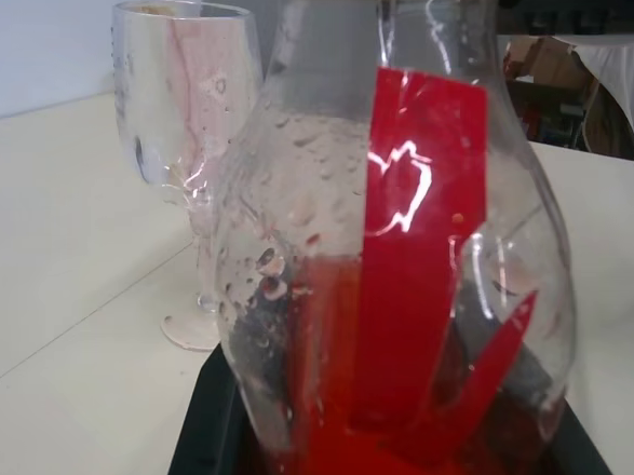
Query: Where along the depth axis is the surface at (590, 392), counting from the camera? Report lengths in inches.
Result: 9.4
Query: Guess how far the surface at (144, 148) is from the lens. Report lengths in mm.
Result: 189
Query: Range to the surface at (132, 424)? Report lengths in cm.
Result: 21.4
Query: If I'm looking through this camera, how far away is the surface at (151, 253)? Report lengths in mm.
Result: 337
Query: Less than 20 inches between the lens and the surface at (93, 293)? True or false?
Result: True
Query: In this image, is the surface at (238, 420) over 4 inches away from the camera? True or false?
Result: False
